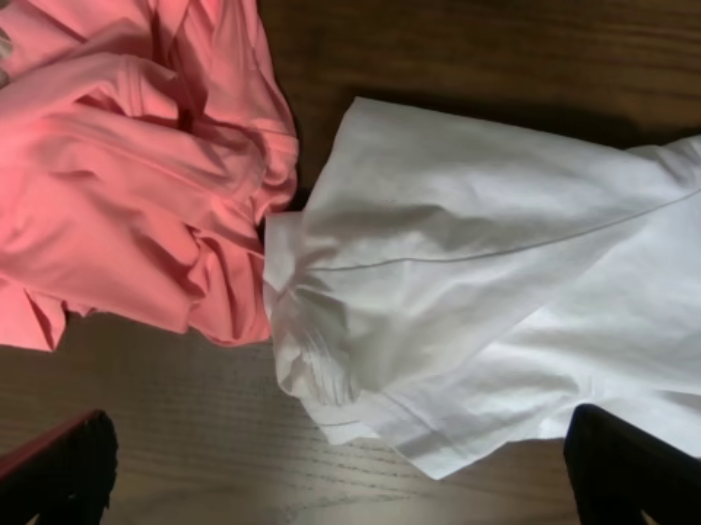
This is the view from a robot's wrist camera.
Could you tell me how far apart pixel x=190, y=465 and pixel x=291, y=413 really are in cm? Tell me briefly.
About 7.3 centimetres.

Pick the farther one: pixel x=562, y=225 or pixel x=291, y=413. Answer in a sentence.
Pixel x=291, y=413 is further.

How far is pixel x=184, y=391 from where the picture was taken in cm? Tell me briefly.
Roughly 27.7 centimetres.

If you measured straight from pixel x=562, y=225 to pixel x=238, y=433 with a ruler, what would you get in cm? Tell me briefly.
Estimated: 21.4 centimetres.

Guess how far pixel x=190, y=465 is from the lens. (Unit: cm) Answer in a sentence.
It's 28.7 centimetres away.

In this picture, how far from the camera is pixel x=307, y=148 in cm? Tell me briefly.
24.8 centimetres or so.

